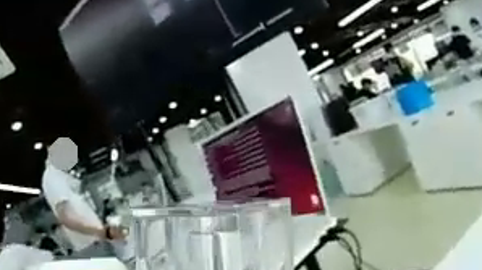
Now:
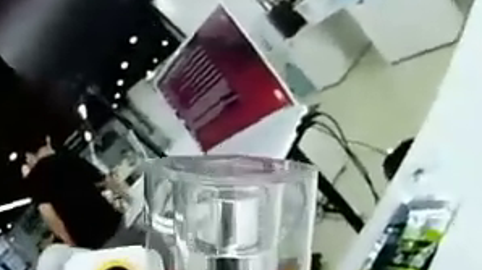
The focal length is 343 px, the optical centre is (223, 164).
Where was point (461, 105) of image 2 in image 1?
[478, 257]
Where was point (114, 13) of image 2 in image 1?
[188, 62]
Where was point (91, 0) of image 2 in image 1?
[173, 45]
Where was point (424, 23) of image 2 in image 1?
[468, 160]
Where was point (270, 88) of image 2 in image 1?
[309, 185]
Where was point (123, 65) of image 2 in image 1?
[172, 105]
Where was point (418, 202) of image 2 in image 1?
out of view
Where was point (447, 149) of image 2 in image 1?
out of view
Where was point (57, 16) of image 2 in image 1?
[135, 46]
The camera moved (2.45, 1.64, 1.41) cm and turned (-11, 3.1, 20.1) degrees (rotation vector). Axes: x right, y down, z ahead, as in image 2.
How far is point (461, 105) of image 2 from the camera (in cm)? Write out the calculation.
Match in image 1: (478, 257)
Lens distortion: too large to triangulate
Depth: about 51.8 cm
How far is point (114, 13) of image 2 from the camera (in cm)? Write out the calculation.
Match in image 1: (188, 62)
Lens distortion: too large to triangulate
Depth: about 56.9 cm
